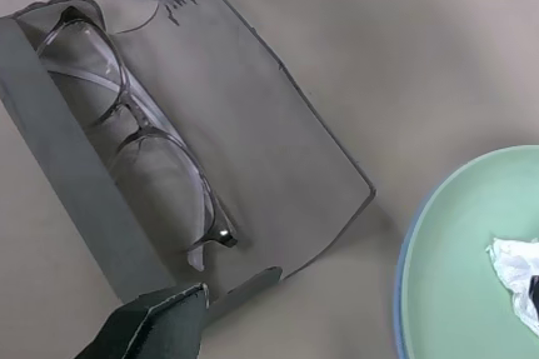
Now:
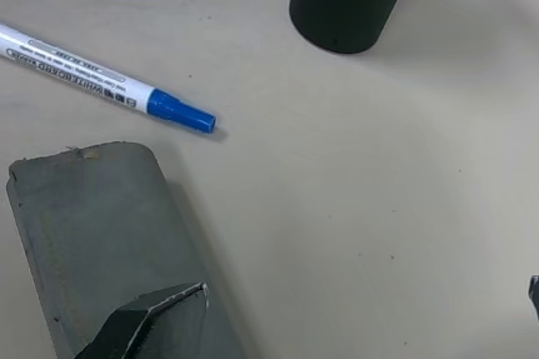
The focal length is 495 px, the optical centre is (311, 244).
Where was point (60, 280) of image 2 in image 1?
[39, 118]
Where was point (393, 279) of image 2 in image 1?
[342, 110]
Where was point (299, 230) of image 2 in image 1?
[252, 75]
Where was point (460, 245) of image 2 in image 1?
[401, 79]
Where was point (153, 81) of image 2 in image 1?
out of view
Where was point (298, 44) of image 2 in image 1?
out of view
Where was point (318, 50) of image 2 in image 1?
out of view
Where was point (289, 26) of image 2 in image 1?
out of view
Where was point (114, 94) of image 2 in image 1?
out of view
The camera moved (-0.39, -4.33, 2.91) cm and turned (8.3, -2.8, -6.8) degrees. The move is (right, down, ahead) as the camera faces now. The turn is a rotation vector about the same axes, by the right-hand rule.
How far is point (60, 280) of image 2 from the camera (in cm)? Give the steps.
Same point in image 1: (39, 118)
Lens distortion: small
Corrected for the turn = (39, 118) rotated by (-8.3, 2.8, 6.8) degrees = (89, 166)
Parallax in y = 166 − 280 = -114 px
Pixels from centre = 166 − 244 = -78 px
Depth = (focal length × move down − pixels from centre × move ahead) / parallax = (495 × (-4.33) − (-78) × 2.91) / (-114) = (-2143.35 − (-226.98)) / (-114) = -1916.37 / (-114) = 16.8 cm
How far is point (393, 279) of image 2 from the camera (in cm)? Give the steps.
Same point in image 1: (342, 110)
Lens distortion: small
Corrected for the turn = (342, 110) rotated by (-8.3, 2.8, 6.8) degrees = (376, 190)
Parallax in y = 190 − 279 = -89 px
Pixels from centre = 190 − 244 = -54 px
Depth = (focal length × move down − pixels from centre × move ahead) / parallax = (495 × (-4.33) − (-54) × 2.91) / (-89) = (-2143.35 − (-157.14)) / (-89) = -1986.21 / (-89) = 22.3 cm
